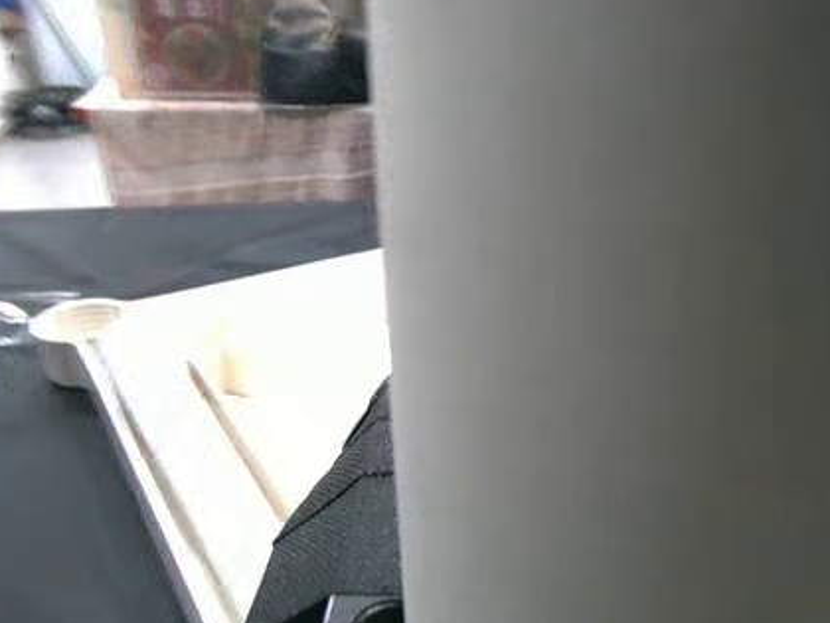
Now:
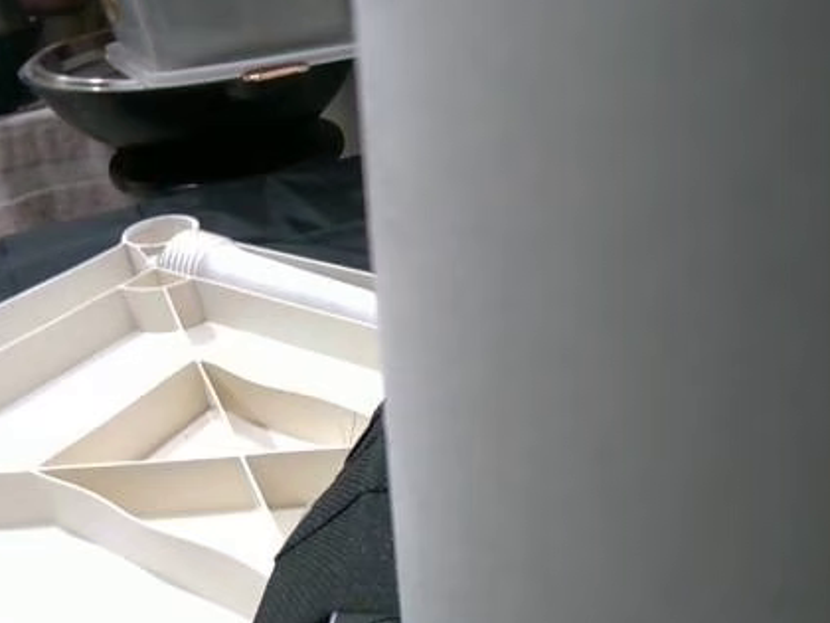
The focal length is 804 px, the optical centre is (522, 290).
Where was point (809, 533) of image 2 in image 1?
out of view
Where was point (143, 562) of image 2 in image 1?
hidden
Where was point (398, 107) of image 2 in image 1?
moved
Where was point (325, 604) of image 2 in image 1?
on the gripper
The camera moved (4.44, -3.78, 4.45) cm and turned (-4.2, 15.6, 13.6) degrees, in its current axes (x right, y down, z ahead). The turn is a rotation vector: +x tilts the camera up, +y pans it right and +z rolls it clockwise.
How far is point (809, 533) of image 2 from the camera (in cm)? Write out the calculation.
Same point in image 1: out of view, so can't triangulate
Estimated depth ≈ 5.0 cm
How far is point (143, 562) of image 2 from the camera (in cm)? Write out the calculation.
Same point in image 1: hidden, so can't triangulate
Estimated depth ≈ 33.1 cm
